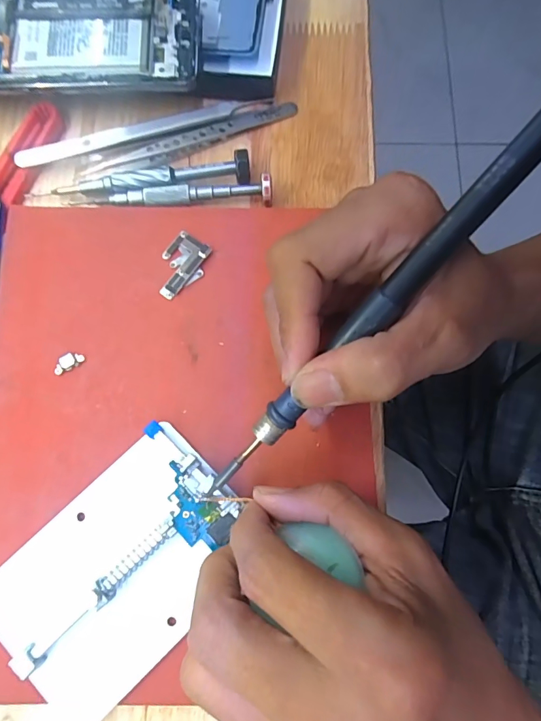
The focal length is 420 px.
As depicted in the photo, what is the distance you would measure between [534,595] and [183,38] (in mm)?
451

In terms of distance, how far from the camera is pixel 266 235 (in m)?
0.239

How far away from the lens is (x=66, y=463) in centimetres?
19.4

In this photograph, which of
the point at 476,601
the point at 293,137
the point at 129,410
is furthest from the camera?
the point at 476,601

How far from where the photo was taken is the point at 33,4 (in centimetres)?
24.8

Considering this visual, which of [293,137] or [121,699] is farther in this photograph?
[293,137]

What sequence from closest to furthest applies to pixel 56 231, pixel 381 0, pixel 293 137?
1. pixel 56 231
2. pixel 293 137
3. pixel 381 0

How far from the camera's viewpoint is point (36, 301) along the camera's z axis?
219 mm

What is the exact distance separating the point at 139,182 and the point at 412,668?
251 millimetres

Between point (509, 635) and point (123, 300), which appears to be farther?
point (509, 635)

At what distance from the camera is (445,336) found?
151 millimetres

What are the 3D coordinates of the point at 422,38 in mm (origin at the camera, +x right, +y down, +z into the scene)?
(396, -845, 1236)

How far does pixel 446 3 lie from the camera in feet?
4.162

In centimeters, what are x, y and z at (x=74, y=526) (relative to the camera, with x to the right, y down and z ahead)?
(-9.3, 7.9, 18.4)

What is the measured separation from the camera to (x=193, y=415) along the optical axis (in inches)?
8.15

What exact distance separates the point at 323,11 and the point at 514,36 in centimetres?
132.2

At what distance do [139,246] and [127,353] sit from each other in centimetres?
6.2

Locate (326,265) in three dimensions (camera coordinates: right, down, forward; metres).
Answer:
(0.018, -0.031, 0.149)

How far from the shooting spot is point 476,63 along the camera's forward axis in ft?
4.174

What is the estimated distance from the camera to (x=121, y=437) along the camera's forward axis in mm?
201

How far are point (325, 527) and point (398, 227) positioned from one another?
110mm

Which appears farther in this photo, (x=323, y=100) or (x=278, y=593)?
(x=323, y=100)

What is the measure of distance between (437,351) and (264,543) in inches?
3.47
